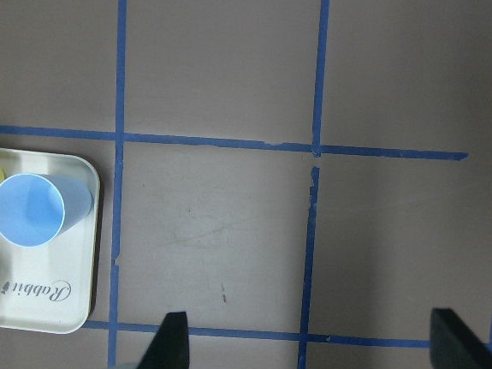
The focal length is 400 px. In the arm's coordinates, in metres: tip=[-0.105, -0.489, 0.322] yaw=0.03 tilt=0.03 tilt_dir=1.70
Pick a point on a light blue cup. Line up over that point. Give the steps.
Light blue cup: at (40, 205)
Where the gripper would land: (287, 201)
Gap right in the picture: about -0.293 m
Gap up in the picture: about 0.003 m
Picture right, in the arm's axes = (cos(yaw), sin(yaw)) = (cos(0.03), sin(0.03)) = (1.000, 0.030)
Picture up, in the arm's axes = (-sin(yaw), cos(yaw)) = (-0.030, 1.000)
Move = gap right * picture right + gap up * picture up = -0.293 * (1.000, 0.030) + 0.003 * (-0.030, 1.000) = (-0.293, -0.006) m
Target = tip + move = (-0.105, -0.489) + (-0.293, -0.006) = (-0.398, -0.495) m
Distance to move = sqrt((-0.293)^2 + (-0.006)^2) = 0.293 m
Lined up before moving (within 0.02 m)? 0.293 >= 0.02, so no
